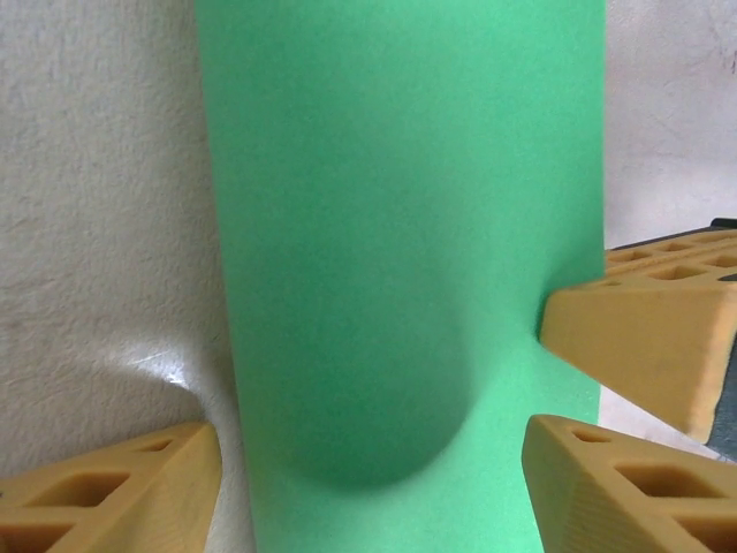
Prompt: Quick check: how far is the spot at pixel column 105, row 144 from the spot at pixel column 369, row 204?
(a) 4 centimeters
(b) 3 centimeters
Response: (a)

Prompt: Quick check: how far is the spot at pixel column 424, row 171 from the spot at pixel column 713, row 48?
(a) 22 centimeters
(b) 13 centimeters
(c) 64 centimeters
(d) 37 centimeters
Response: (a)

Prompt: Quick check: how far is the spot at pixel column 350, row 48 from the spot at pixel column 93, row 75? No need to be exact.
Response: 4 centimeters

Prompt: Give me the range from the camera to the spot at pixel column 105, row 144.
(a) 7 centimeters
(b) 11 centimeters
Response: (a)

Prompt: Quick one: the spot at pixel column 93, row 75 nearer the lens than the spot at pixel column 713, row 48?
(a) No
(b) Yes
Response: (b)

